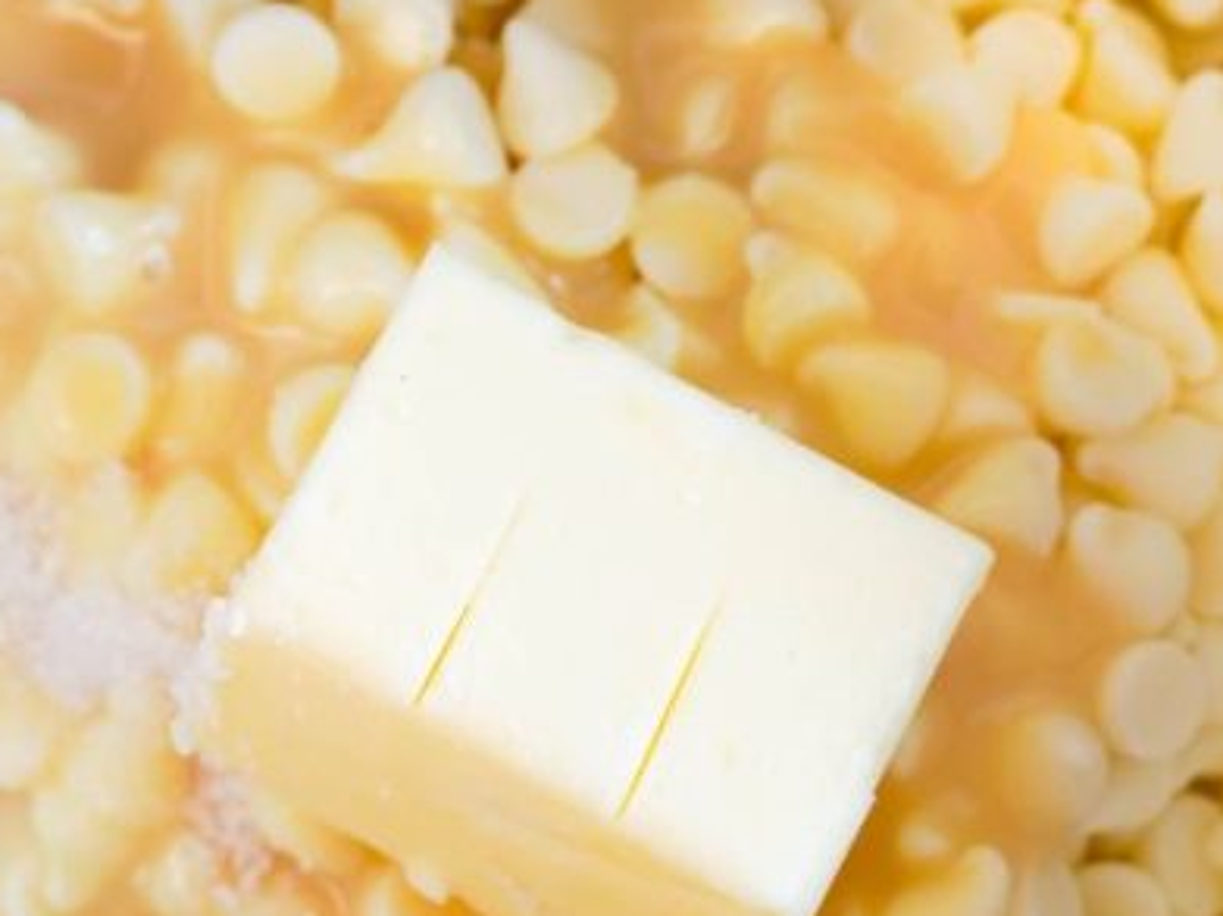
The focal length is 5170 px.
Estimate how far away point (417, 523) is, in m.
0.357
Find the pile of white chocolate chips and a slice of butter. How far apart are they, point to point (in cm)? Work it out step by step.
Pile of white chocolate chips: at (749, 170), depth: about 39.1 cm
Slice of butter: at (586, 639), depth: about 35.6 cm
Gap in the image plane: about 3.8 cm
Depth gap = 39.1 - 35.6 = 3.5 cm
Distance = sqrt(gap in the image plane^2 + depth gap^2) = sqrt(3.8^2 + 3.5^2) = 5.2 cm
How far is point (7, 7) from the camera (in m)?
0.393
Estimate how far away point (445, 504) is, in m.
0.357
